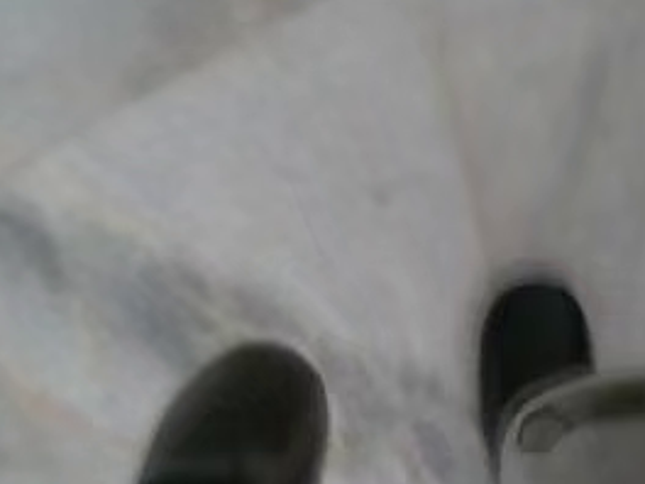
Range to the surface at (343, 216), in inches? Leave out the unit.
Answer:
25.0
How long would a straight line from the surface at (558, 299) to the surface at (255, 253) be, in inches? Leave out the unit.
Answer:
7.6
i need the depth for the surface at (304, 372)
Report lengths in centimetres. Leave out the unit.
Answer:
10.2
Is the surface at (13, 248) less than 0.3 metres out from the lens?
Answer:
no
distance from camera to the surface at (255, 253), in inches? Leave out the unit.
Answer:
25.1
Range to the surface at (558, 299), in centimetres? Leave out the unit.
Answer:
60.0
